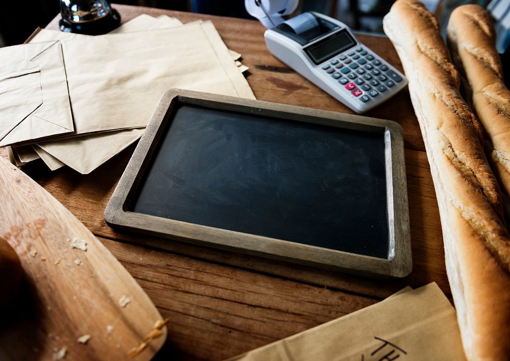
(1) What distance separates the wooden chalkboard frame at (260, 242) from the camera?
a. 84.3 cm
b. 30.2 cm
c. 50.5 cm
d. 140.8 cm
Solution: c.
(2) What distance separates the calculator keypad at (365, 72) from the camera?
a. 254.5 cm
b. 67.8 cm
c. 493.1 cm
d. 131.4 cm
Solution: b.
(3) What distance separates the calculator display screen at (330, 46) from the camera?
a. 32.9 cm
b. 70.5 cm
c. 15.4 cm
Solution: b.
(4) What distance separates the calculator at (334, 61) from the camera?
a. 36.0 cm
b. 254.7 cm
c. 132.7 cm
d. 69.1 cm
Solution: d.
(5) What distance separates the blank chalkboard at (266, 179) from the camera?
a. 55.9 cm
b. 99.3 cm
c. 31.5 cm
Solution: a.
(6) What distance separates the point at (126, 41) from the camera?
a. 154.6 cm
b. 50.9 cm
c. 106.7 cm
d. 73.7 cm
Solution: d.
